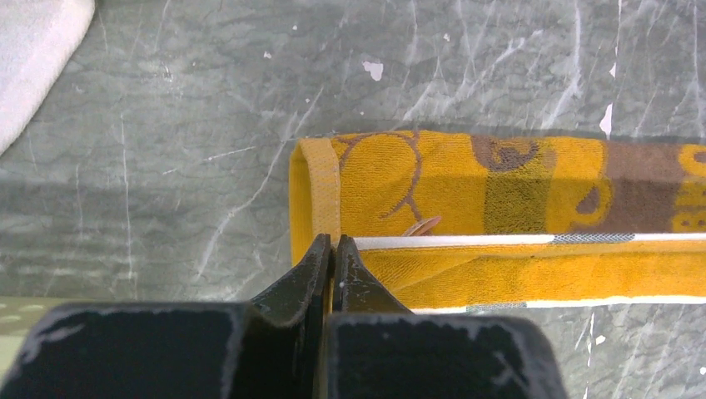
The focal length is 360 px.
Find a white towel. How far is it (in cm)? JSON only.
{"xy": [42, 24], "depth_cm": 17.5}
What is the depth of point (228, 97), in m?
0.200
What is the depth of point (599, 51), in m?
0.254
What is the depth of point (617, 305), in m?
0.271
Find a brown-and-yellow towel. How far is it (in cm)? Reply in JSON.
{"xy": [604, 194], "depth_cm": 25.1}
